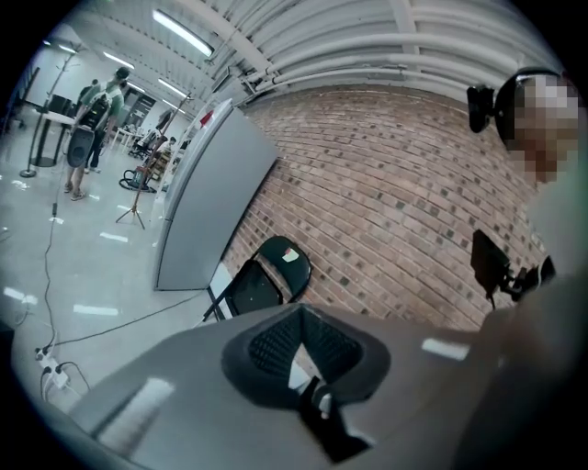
[request] What's the camera depth reading for point (253, 151), in cm? Return JSON.
[reply] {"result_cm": 84.6}
[request] What's the camera depth reading for point (349, 128), in cm? Return JSON.
[reply] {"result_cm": 76.2}
[request] What's the camera depth reading for point (299, 252), in cm? Return JSON.
[reply] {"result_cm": 72.6}
[request] What's the camera depth reading for point (242, 310), in cm? Return JSON.
[reply] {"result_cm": 81.0}
[request] What's the camera depth reading for point (247, 109), in cm? Return JSON.
[reply] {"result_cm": 187.6}
